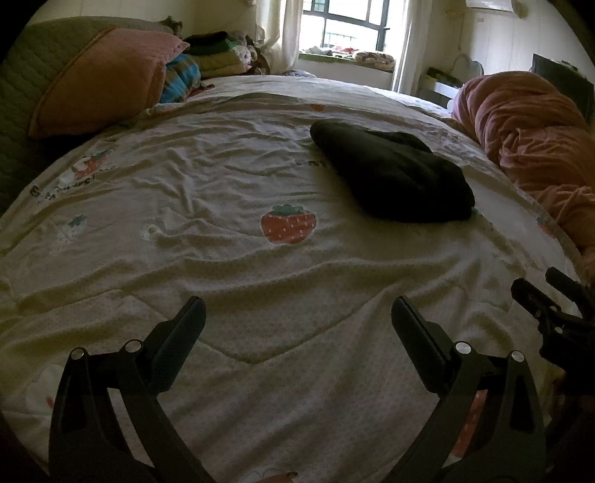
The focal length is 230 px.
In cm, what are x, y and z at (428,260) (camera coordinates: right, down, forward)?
(13.0, 2.4, 19.8)

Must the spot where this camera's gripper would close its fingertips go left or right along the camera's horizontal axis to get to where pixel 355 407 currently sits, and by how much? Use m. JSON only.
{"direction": "right", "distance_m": 0.035}

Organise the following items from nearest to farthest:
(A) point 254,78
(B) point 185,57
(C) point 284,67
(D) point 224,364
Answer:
(D) point 224,364, (B) point 185,57, (A) point 254,78, (C) point 284,67

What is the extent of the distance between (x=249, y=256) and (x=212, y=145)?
0.918ft

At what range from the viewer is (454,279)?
0.181 meters

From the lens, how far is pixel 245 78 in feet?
4.003

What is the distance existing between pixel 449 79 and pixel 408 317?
3505mm

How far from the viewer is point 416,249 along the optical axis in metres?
0.217

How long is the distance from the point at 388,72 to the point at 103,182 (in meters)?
3.226

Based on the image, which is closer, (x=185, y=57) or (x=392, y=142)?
(x=392, y=142)

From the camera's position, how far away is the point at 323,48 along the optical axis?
2230mm

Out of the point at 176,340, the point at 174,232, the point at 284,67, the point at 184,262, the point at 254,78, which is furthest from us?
the point at 284,67

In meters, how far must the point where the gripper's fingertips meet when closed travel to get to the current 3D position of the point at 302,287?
0.041

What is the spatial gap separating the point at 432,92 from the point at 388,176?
3222 millimetres

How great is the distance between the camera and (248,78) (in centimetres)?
120.9

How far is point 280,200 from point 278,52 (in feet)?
8.307

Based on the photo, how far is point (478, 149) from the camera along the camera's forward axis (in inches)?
25.05

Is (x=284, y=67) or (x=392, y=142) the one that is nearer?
(x=392, y=142)

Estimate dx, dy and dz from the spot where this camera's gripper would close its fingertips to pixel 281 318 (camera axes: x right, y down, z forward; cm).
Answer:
(-1.0, 2.2, 2.0)

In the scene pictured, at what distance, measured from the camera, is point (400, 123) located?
587 millimetres

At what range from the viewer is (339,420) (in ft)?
0.323

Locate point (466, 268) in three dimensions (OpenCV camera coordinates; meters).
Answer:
(0.180, 0.034, 0.192)

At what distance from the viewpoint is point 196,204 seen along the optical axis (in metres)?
0.253

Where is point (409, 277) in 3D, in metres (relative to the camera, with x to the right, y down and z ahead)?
(0.100, 0.036, 0.183)

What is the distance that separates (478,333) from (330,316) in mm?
136

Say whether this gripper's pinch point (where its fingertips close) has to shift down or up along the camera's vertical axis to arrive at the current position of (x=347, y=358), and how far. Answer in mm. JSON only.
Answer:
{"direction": "down", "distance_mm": 44}

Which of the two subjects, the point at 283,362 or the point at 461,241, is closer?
the point at 283,362
